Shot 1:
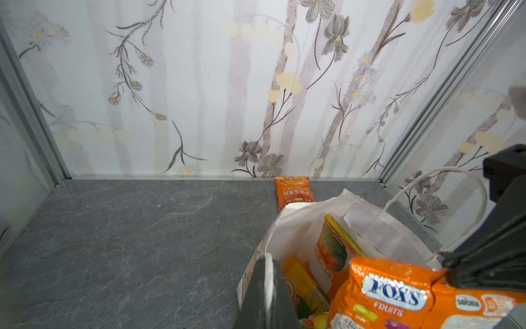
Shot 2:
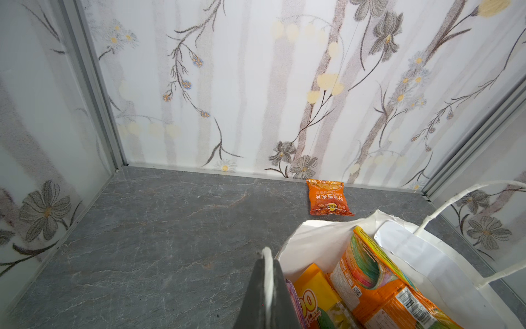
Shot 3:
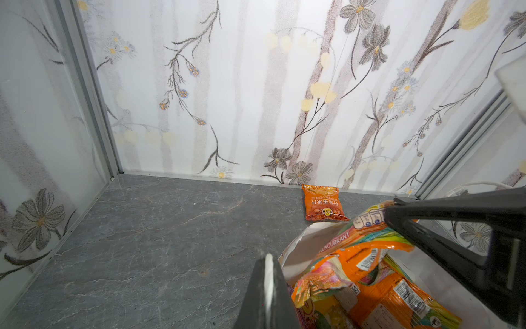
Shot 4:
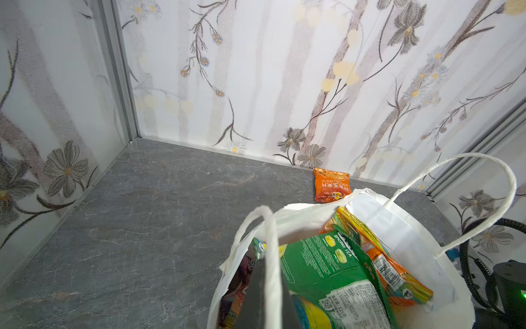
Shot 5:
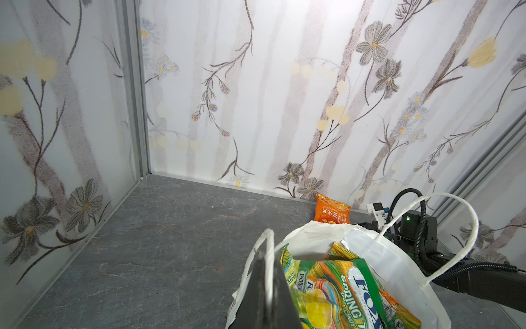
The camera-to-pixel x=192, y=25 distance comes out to 18 inches.
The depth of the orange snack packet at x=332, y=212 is 25 inches.
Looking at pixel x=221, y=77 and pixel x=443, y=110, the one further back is pixel x=443, y=110.
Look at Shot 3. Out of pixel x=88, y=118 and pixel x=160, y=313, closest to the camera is pixel x=160, y=313.
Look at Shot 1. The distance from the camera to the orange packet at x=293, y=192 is 24 inches.
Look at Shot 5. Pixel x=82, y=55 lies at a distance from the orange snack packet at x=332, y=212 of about 28 inches.
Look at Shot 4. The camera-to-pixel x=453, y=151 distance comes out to 28 inches.
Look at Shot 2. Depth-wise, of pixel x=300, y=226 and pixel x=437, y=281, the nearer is pixel x=300, y=226.
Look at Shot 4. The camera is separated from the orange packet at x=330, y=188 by 23 inches.
